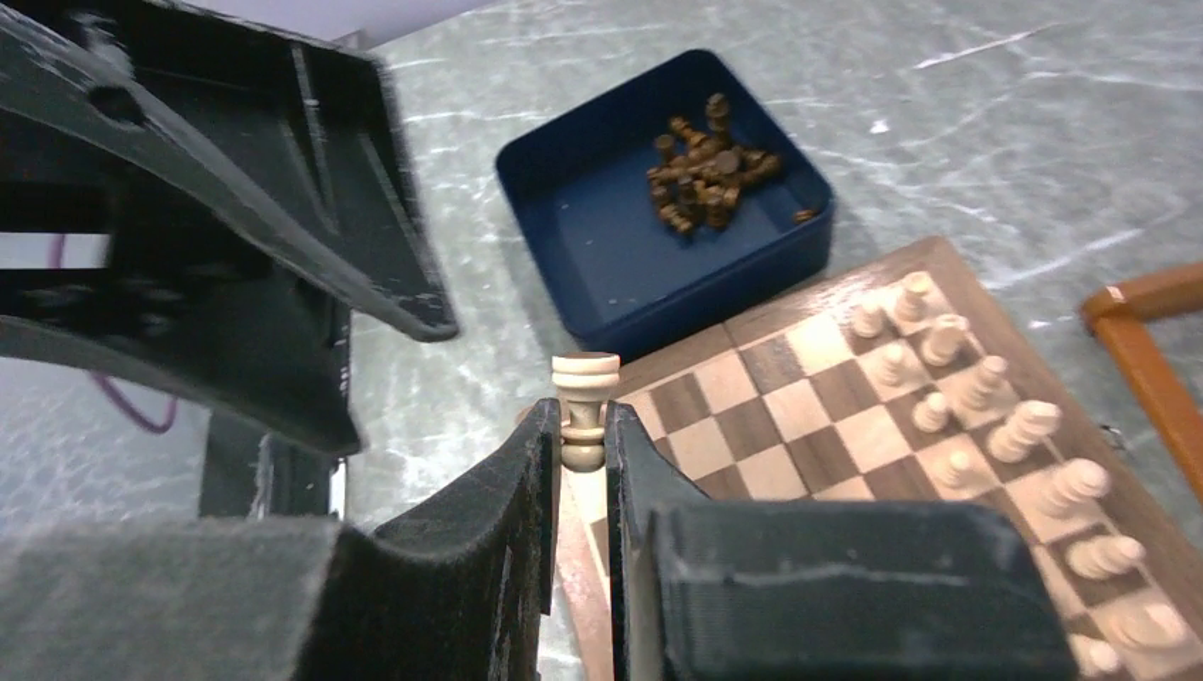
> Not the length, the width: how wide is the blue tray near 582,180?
My estimate is 20.0 cm.
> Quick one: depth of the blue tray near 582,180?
Around 49.9 cm.
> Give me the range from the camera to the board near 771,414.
Roughly 35.1 cm from the viewpoint.
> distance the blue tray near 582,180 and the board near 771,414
About 25.3 cm, straight-line.
